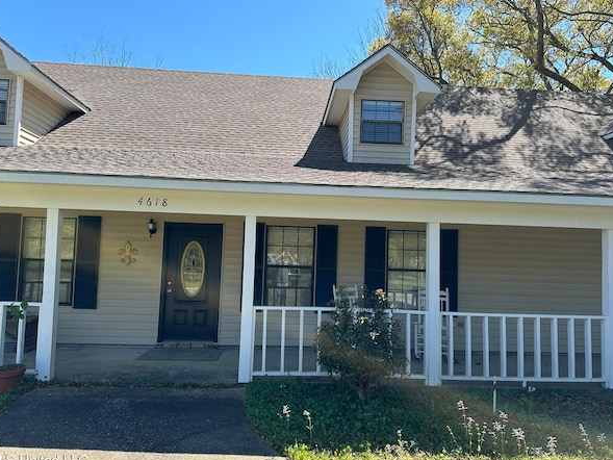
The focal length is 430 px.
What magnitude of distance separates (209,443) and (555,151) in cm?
734

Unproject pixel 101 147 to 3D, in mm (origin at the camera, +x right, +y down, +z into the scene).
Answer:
(-3154, -1274, 6768)

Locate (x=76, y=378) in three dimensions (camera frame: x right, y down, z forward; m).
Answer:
(-2.91, 1.88, 5.55)

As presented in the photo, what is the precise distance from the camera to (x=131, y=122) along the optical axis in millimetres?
7811

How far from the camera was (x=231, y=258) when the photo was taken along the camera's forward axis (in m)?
7.67

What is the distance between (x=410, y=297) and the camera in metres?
7.61

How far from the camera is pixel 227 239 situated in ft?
25.3

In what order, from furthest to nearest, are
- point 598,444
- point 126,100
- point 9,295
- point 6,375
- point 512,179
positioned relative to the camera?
point 126,100 > point 9,295 > point 512,179 > point 6,375 > point 598,444

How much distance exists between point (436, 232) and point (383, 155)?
76.2 inches

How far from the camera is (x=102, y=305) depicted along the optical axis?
24.6 feet

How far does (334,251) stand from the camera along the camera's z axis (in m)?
7.55

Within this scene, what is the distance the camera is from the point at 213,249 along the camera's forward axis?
771cm

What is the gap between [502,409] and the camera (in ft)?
15.8

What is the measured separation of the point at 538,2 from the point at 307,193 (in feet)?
37.2

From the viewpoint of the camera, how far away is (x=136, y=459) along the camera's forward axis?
3629mm

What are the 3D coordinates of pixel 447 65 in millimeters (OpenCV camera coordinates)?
(5334, -6256, 16352)

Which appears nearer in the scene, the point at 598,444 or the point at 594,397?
the point at 598,444

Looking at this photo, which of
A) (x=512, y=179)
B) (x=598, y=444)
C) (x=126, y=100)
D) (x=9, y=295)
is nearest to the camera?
(x=598, y=444)

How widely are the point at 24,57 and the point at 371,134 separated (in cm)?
543

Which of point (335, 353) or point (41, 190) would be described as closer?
point (335, 353)

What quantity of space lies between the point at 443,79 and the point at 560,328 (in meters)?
12.5

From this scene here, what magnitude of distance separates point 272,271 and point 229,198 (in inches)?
92.7

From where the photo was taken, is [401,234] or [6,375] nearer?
[6,375]
